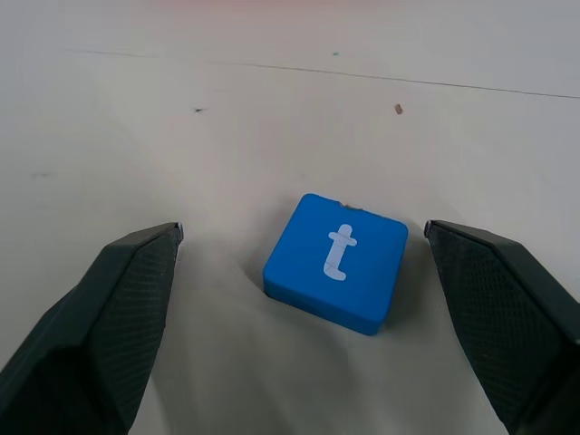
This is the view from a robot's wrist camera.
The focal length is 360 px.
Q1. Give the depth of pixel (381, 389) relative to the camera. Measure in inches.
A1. 3.4

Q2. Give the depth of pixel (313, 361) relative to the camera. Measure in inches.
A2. 3.6

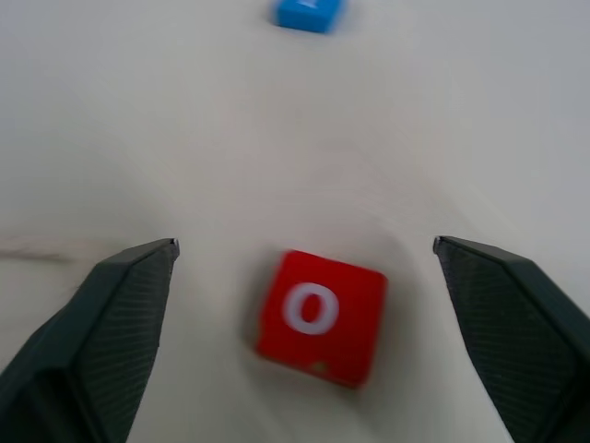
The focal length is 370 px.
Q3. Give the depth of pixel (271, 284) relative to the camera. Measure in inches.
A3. 4.6

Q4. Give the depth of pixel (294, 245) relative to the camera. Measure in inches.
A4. 4.9

